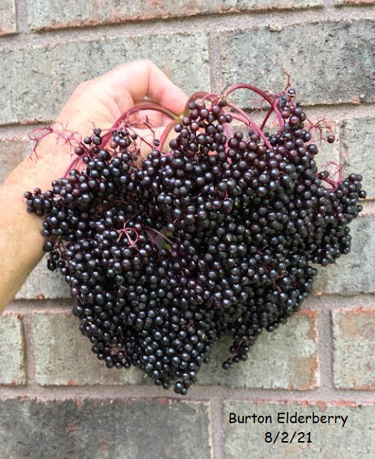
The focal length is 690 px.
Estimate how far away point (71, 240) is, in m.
0.42
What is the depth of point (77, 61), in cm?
50.8
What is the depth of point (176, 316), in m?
0.42
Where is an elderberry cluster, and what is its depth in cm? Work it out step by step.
Pixel: (194, 239)
Edges: (72, 286), (358, 176)
Apparent size = sqrt((358 - 72)^2 + (286 - 176)^2) = 306 px
Real size ≈ 17.9 cm
Distance from the camera = focal length * real size / apparent size = 690 * 17.9 / 306 = 40.4 cm
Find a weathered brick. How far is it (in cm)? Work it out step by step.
Pixel: (273, 359)
Edges: (200, 381), (316, 345)
Apparent size = sqrt((316 - 200)^2 + (381 - 345)^2) = 121 px
Real size ≈ 8.8 cm
Distance from the camera = focal length * real size / apparent size = 690 * 8.8 / 121 = 50.2 cm
